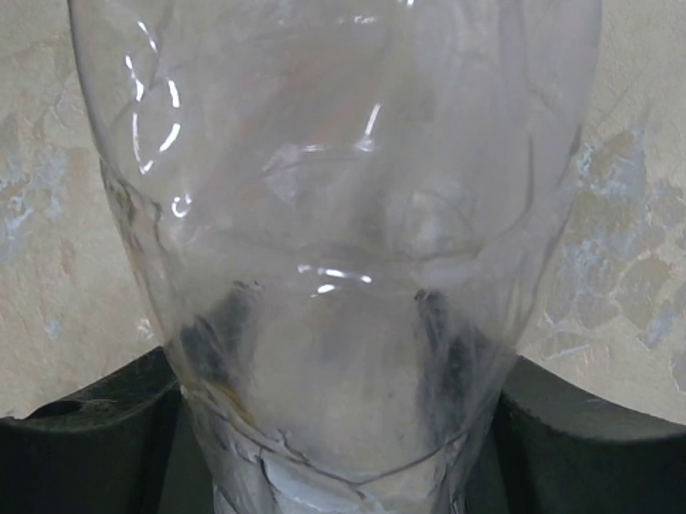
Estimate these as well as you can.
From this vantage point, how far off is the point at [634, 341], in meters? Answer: 0.235m
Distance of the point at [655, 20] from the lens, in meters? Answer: 0.215m
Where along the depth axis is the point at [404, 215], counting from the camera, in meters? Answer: 0.231m
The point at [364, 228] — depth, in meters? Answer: 0.232m
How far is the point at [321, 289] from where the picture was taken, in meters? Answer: 0.230m
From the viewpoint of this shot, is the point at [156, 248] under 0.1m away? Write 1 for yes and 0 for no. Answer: 0
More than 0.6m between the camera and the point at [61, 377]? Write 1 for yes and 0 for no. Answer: 0
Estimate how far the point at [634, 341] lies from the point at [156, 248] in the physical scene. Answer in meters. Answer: 0.204m
